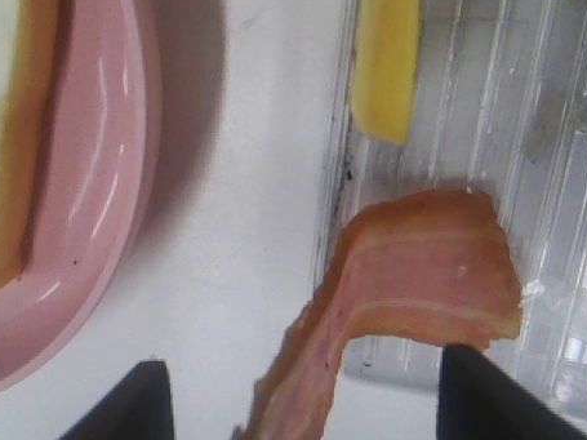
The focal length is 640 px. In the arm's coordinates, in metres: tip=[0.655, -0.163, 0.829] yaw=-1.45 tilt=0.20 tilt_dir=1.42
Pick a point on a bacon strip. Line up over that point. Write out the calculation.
Bacon strip: pixel (419, 271)
Going straight down, the gripper lands at: (294, 399)
Offset right in the picture ≈ 0.024 m
Offset up in the picture ≈ 0.003 m
Picture right, in the arm's axes = (cos(yaw), sin(yaw)) = (cos(-1.45), sin(-1.45)) = (0.121, -0.993)
Picture up, in the arm's axes = (-sin(yaw), cos(yaw)) = (0.993, 0.121)
Move = offset right · picture right + offset up · picture up = 0.024 · (0.121, -0.993) + 0.003 · (0.993, 0.121) = (0.006, -0.023) m
New position = tip + move = (0.655, -0.163) + (0.006, -0.023) = (0.661, -0.186) m
Distance to move = √(0.006² + (-0.023)²) = 0.024 m
Lined up before moving (within 0.02 m)? 0.024 ≥ 0.02, so no
